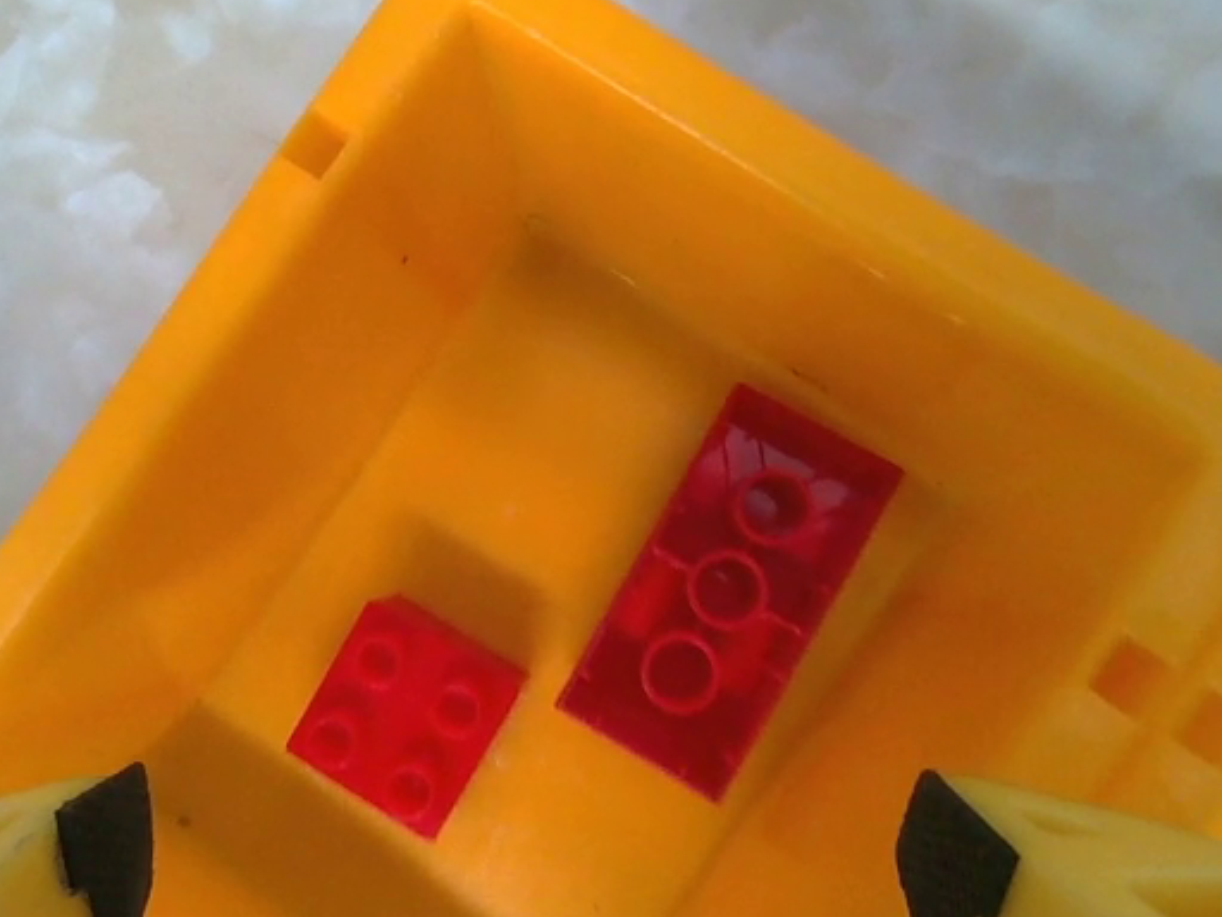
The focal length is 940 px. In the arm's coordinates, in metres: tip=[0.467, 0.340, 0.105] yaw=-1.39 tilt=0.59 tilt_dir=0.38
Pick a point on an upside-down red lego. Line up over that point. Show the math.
Upside-down red lego: at (731, 593)
Spot straight below the gripper: (571, 724)
Gap right in the image ≈ 0.027 m
Gap up in the image ≈ 0.022 m
Image right, in the arm's axes = (cos(yaw), sin(yaw)) = (cos(-1.39), sin(-1.39)) = (0.180, -0.984)
Image up, in the arm's axes = (-sin(yaw), cos(yaw)) = (0.984, 0.180)
Move = gap right · image right + gap up · image up = 0.027 · (0.180, -0.984) + 0.022 · (0.984, 0.180) = (0.027, -0.023) m
Target = tip + move = (0.467, 0.340) + (0.027, -0.023) = (0.494, 0.317) m
Distance to move = √(0.027² + (-0.023)²) = 0.035 m
Lined up already (within 0.02 m)? 0.035 ≥ 0.02, so no
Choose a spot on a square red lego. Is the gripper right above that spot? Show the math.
Square red lego: at (409, 712)
Spot straight below the gripper: (571, 724)
Gap right in the image ≈ -0.028 m
Gap up in the image ≈ 0.002 m
Image right, in the arm's axes = (cos(yaw), sin(yaw)) = (cos(-1.39), sin(-1.39)) = (0.180, -0.984)
Image up, in the arm's axes = (-sin(yaw), cos(yaw)) = (0.984, 0.180)
Move = gap right · image right + gap up · image up = -0.028 · (0.180, -0.984) + 0.002 · (0.984, 0.180) = (-0.003, 0.028) m
Target = tip + move = (0.467, 0.340) + (-0.003, 0.028) = (0.464, 0.368) m
Distance to move = √((-0.003)² + 0.028²) = 0.028 m
Lined up (within 0.02 m)? 0.028 ≥ 0.02, so no
